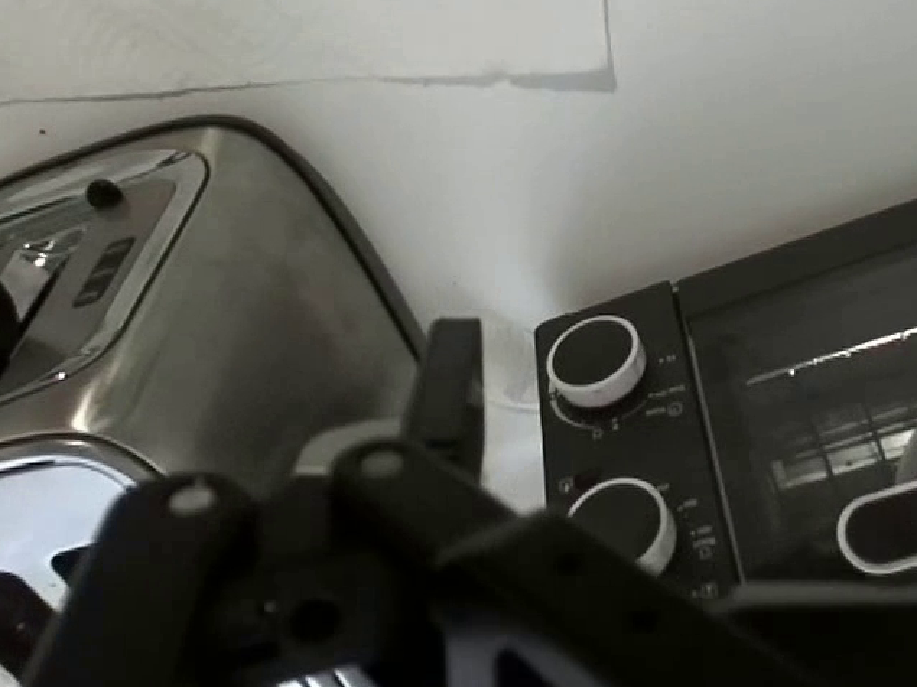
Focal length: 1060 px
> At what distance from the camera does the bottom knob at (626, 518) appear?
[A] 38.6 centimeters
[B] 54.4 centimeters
[A]
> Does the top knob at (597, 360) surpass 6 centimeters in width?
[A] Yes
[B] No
[B]
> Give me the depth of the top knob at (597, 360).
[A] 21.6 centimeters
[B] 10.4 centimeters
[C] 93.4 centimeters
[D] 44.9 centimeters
[D]
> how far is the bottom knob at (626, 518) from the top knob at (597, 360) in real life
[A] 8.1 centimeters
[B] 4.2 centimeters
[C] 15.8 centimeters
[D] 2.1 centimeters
[A]
